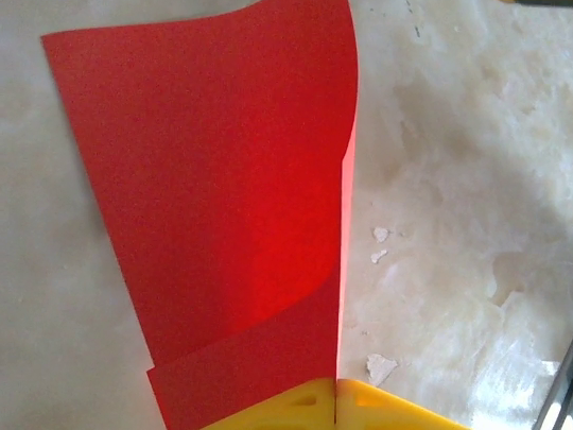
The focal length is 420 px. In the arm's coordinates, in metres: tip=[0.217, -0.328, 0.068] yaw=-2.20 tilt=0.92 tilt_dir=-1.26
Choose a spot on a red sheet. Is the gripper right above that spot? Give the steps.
Red sheet: at (214, 122)
Spot straight below the gripper: (260, 390)
Error right in the image ~ -0.017 m
Error up in the image ~ 0.084 m
Image right, in the arm's axes = (cos(yaw), sin(yaw)) = (cos(-2.20), sin(-2.20)) = (-0.589, -0.808)
Image up, in the arm's axes = (-sin(yaw), cos(yaw)) = (0.808, -0.589)
Move = error right * image right + error up * image up = -0.017 * (-0.589, -0.808) + 0.084 * (0.808, -0.589) = (0.078, -0.036) m
Goal = tip + move = (0.217, -0.328) + (0.078, -0.036) = (0.295, -0.364) m
Distance to move = sqrt(0.078**2 + (-0.036)**2) = 0.086 m
Lined up (within 0.02 m)? 0.086 >= 0.02, so no
